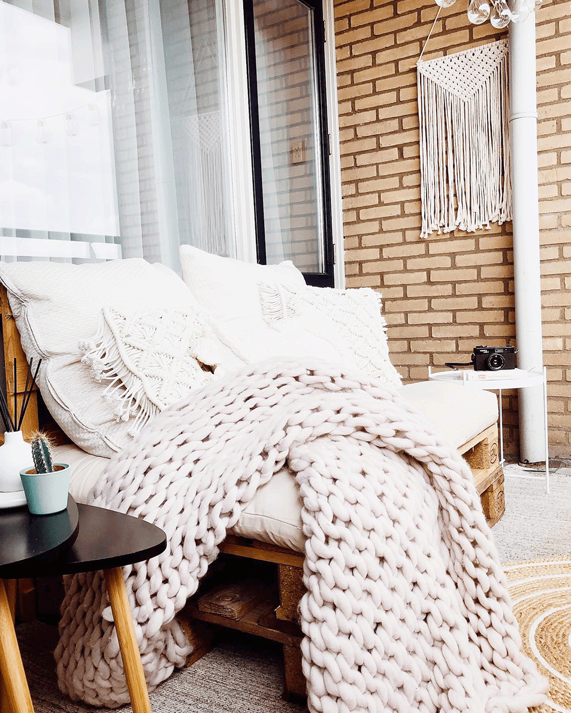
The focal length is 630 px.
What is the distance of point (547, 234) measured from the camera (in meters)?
2.89

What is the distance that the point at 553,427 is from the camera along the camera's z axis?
294cm

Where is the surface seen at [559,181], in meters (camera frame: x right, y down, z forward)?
(1.24, -0.79, 2.85)

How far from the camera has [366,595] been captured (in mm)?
1026

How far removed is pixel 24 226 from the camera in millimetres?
1826

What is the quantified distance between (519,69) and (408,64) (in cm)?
62

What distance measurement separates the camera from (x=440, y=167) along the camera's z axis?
3.12 metres

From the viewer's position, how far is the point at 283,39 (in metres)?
3.09

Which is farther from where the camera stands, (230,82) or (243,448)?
(230,82)

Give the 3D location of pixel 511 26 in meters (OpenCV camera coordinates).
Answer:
(1.00, -1.46, 2.78)

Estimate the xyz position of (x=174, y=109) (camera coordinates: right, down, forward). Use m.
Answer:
(-0.43, -0.95, 2.42)

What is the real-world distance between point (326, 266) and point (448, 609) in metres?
2.44

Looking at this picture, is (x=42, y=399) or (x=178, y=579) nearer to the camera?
(x=178, y=579)

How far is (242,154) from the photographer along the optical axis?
2.79m

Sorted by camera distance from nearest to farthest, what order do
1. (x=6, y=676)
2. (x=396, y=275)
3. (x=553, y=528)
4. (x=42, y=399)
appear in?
(x=6, y=676)
(x=42, y=399)
(x=553, y=528)
(x=396, y=275)

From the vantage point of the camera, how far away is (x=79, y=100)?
201 cm

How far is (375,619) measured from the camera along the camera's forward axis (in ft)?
3.32

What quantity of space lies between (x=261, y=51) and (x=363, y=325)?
1577 mm

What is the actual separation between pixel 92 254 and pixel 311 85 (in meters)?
1.82

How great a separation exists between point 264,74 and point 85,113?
47.9 inches

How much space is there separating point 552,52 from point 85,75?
204 cm

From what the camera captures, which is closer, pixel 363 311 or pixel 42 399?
pixel 42 399

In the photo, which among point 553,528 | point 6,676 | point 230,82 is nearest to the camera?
point 6,676
